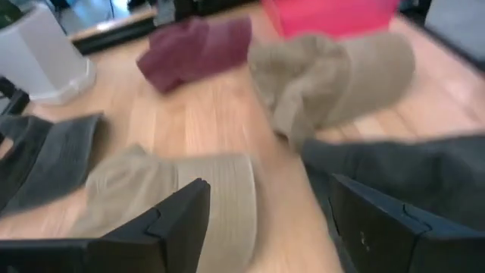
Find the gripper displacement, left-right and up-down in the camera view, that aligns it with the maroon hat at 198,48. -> left 0.090 m, up 0.059 m
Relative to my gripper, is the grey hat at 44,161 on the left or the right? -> left
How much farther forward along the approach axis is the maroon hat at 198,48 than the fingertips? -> 0.345 m
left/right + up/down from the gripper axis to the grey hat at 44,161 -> left 0.284 m, down 0.087 m
